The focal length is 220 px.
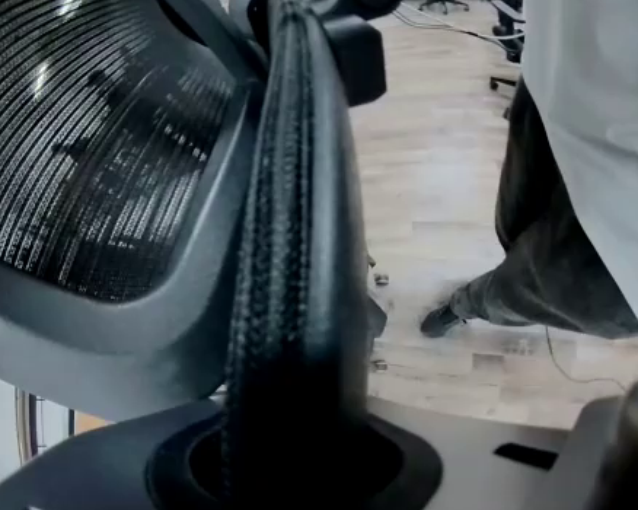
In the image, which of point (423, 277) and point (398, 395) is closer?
point (398, 395)

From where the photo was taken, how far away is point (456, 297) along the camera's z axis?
0.782 metres

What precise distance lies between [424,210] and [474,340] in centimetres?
67.3

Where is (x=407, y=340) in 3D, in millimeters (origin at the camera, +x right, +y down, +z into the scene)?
(408, 375, 929)

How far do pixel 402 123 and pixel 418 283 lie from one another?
1.112m

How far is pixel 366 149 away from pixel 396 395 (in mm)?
1434

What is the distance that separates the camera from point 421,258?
1046 mm

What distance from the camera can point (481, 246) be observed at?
965mm

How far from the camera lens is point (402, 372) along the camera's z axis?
88.1cm

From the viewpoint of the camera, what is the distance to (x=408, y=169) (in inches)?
49.43

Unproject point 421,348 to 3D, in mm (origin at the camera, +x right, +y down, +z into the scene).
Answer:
(468, 404, 893)

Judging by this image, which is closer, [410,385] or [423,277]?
[410,385]

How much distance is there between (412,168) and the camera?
124.8cm

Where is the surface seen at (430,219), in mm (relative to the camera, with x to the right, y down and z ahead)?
(576, -192, 1104)

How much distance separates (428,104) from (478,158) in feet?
1.936

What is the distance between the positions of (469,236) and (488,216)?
0.535 ft

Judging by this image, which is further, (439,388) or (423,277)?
(423,277)

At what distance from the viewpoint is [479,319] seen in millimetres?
850

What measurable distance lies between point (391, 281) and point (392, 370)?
0.417 m

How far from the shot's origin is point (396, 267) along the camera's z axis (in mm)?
1071

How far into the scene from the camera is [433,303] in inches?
37.43
